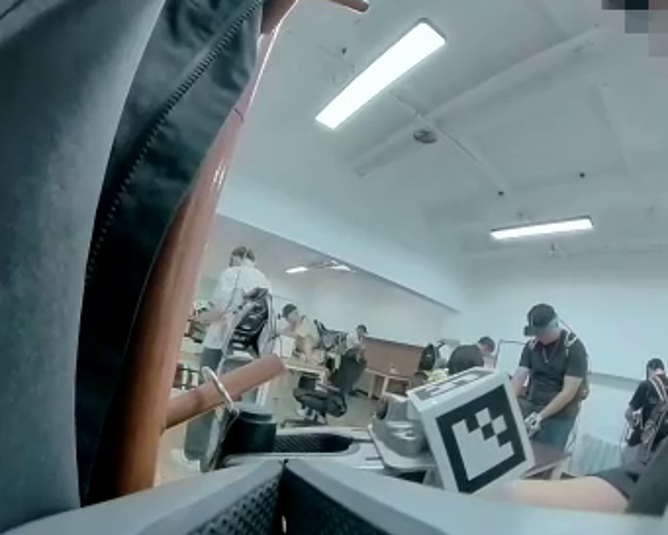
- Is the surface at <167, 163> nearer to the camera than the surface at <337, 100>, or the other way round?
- The closer one is the surface at <167, 163>.
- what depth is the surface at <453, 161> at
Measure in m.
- It's about 3.63 m away.
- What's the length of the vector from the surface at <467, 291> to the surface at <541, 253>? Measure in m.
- I'd say 1.42 m.
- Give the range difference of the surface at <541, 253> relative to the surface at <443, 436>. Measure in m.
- Roughly 4.30 m.
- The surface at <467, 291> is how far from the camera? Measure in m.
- Approximately 5.32 m.
